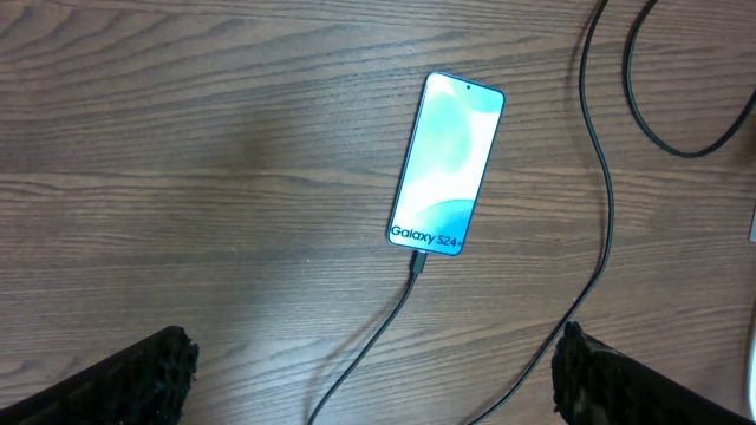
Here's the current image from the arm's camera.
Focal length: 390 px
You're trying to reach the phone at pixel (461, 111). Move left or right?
right

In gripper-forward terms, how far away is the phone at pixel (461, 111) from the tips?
27.5cm

